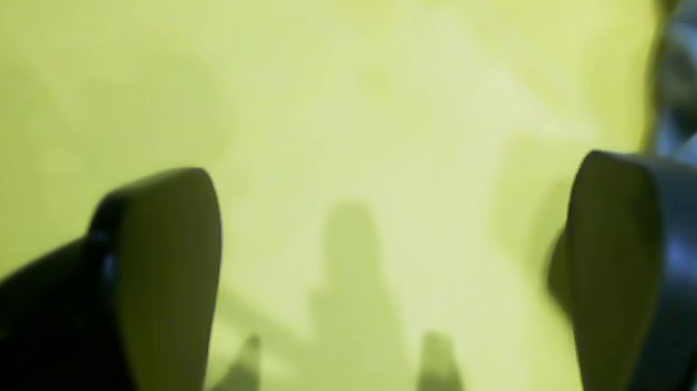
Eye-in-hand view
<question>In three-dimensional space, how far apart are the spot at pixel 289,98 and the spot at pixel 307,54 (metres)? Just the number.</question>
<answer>0.021</answer>
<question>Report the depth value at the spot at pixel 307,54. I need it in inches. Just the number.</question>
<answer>12.1</answer>
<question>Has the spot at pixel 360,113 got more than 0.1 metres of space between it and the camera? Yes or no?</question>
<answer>Yes.</answer>
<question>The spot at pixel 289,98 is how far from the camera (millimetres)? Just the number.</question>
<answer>304</answer>
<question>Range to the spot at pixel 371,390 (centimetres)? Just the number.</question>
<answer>27.2</answer>
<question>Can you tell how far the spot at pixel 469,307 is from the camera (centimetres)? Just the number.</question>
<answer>27.6</answer>
